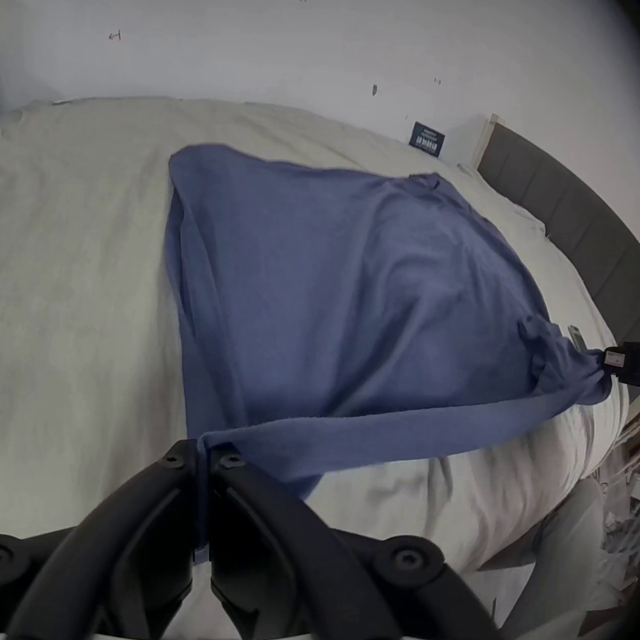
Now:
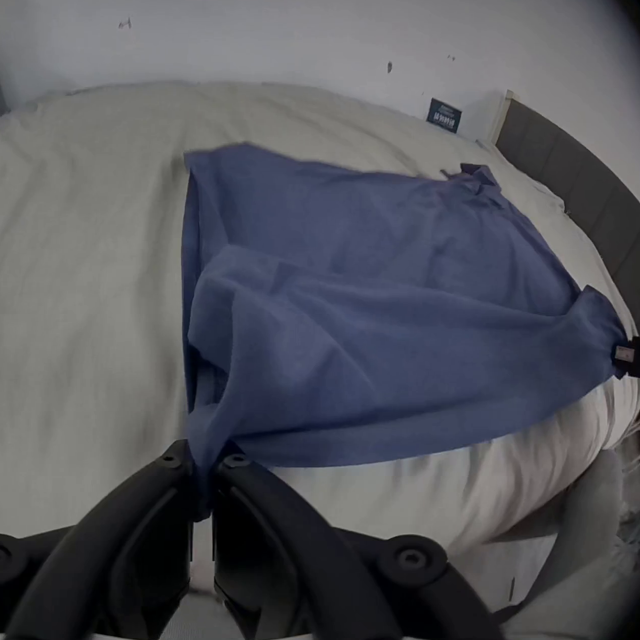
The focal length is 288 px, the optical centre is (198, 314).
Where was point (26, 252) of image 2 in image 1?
out of view
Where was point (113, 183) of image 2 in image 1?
[79, 202]
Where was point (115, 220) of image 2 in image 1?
[76, 241]
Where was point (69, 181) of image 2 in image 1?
[37, 197]
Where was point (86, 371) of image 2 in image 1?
[33, 403]
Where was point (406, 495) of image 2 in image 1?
hidden
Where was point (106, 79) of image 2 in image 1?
[91, 92]
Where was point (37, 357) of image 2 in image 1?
out of view
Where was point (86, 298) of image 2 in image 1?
[39, 325]
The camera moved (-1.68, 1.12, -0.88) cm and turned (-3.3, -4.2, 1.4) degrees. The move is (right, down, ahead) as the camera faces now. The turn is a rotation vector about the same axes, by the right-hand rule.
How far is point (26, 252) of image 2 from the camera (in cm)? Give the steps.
In image 1: out of view, so can't triangulate
Depth by eye ≈ 23.7 cm
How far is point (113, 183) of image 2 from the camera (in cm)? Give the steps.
In image 1: (79, 202)
Lens distortion: too large to triangulate
Depth by eye ≈ 29.8 cm
